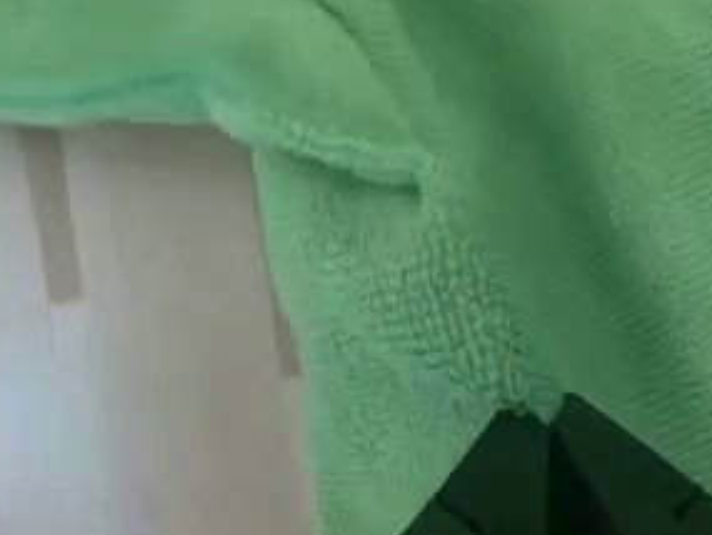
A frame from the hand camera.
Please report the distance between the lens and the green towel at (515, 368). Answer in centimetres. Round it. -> about 13 cm
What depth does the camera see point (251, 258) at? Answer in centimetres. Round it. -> about 17 cm
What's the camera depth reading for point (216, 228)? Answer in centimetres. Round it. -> about 17 cm
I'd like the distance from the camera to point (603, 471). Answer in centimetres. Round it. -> about 8 cm
